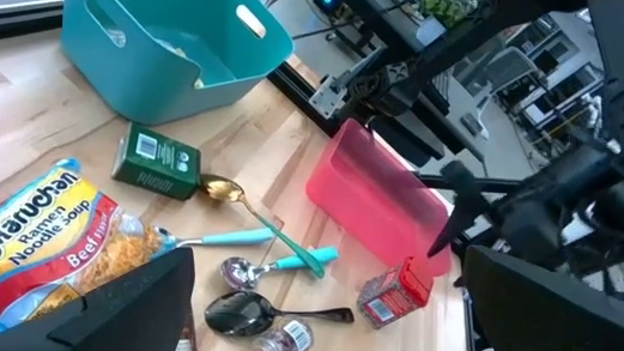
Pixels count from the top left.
Q: What's the distance to the point at (x=307, y=155) from the camera position in cm? Format: JSON
A: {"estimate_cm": 65.0}
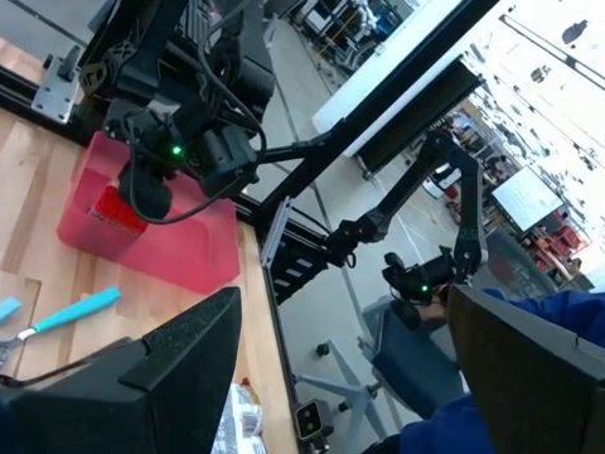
Q: What's the distance to the point at (x=131, y=81) from the camera position in cm? Format: JSON
A: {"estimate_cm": 59.2}
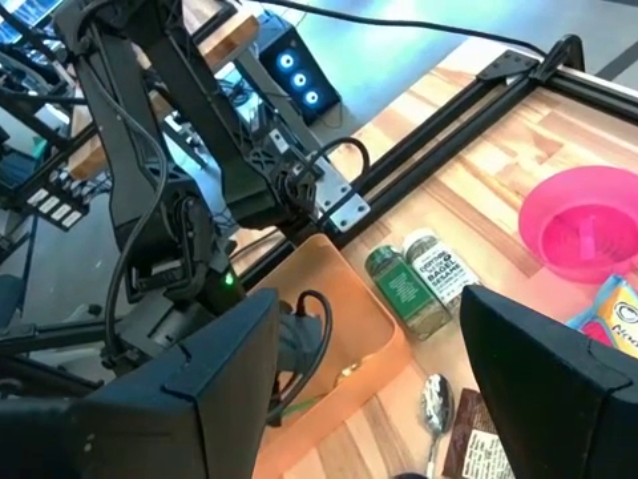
Q: What's the distance to the point at (x=391, y=194) from the camera position in cm? Format: JSON
A: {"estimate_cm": 58.3}
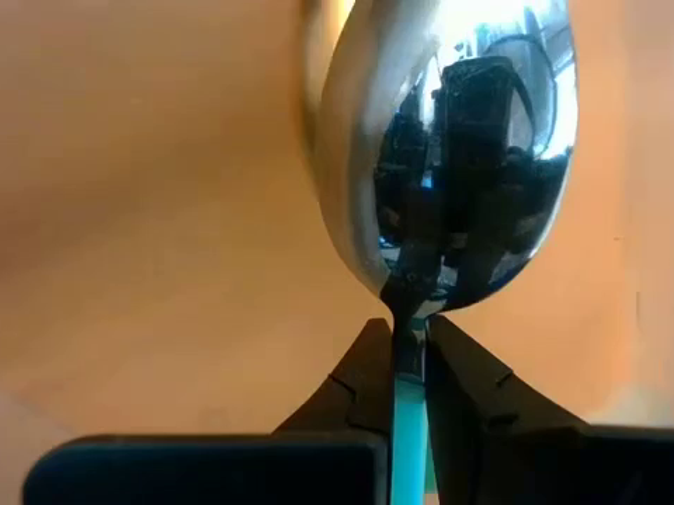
Q: What's the distance to the point at (x=476, y=114) from the camera position in cm? Format: JSON
A: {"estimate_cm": 6.9}
